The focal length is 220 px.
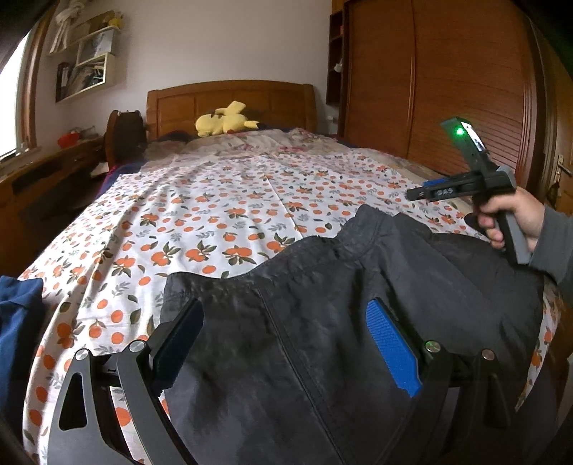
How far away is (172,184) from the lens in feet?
1.999

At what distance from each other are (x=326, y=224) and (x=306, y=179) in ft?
1.003

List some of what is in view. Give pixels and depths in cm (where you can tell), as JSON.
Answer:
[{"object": "blue garment", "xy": [18, 322]}, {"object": "desk", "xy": [43, 179]}, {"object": "large black garment", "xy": [358, 304], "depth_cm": 22.8}, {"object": "yellow plush toy", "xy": [224, 121], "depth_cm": 143.0}, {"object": "wooden wardrobe", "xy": [448, 89]}]

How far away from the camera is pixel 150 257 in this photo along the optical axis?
12.78 inches

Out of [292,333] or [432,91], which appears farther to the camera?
[432,91]

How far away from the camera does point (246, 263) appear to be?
332 mm

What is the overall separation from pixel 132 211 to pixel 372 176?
796 millimetres

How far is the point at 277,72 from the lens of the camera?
157.3cm

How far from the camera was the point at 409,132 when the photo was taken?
996mm

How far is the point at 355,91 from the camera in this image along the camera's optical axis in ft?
4.427

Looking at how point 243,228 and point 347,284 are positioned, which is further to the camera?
point 243,228

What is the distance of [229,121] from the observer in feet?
4.710

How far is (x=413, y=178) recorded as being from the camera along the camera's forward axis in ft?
2.324

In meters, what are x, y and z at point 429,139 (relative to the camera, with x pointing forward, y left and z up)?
(0.880, -0.751, 0.525)

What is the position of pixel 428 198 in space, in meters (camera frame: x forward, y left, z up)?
(0.252, -0.196, 0.057)

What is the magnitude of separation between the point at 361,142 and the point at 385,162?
728mm

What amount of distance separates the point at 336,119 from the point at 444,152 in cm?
144.3

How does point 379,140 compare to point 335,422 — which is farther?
point 379,140
